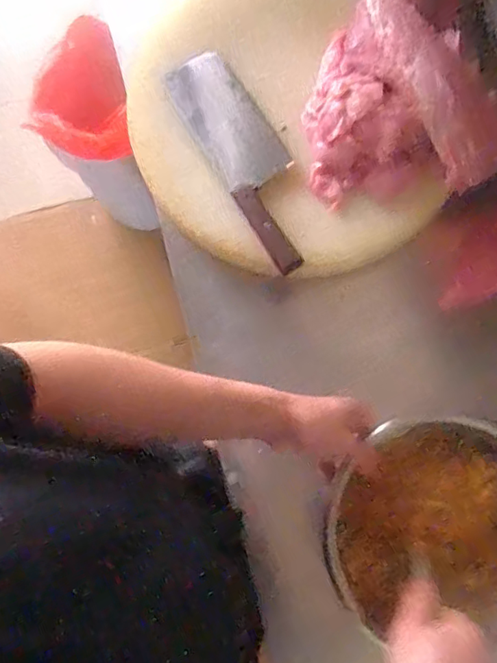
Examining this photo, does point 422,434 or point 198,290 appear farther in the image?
point 198,290

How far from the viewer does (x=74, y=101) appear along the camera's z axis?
1200mm

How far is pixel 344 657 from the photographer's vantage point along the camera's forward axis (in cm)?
52.9

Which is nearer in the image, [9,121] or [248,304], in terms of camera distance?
[248,304]

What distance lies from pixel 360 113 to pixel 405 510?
1.399 feet

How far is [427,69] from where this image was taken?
0.57 m

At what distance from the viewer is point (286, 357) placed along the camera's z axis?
2.111ft

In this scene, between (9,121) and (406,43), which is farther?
(9,121)

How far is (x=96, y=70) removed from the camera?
116.6 cm

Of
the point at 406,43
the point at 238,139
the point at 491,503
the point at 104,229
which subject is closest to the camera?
the point at 491,503

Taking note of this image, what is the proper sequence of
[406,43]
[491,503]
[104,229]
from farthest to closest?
[104,229], [406,43], [491,503]

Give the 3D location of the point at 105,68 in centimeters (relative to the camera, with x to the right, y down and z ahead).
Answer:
(-30.7, -56.7, 116.8)

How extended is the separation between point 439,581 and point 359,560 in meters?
0.09

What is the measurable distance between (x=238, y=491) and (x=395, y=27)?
0.54 meters

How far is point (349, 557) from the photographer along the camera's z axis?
0.52 meters

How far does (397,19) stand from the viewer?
57.2 centimetres

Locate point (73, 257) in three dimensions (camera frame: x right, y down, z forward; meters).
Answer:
(-0.486, -0.205, 1.485)

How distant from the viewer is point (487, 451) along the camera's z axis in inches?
20.09

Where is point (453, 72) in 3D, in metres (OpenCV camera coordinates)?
(0.222, -0.280, 0.571)

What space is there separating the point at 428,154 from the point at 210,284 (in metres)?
0.29

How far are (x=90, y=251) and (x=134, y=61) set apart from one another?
2.799 feet

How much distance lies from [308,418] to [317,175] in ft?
0.98

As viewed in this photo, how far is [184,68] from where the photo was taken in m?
0.67
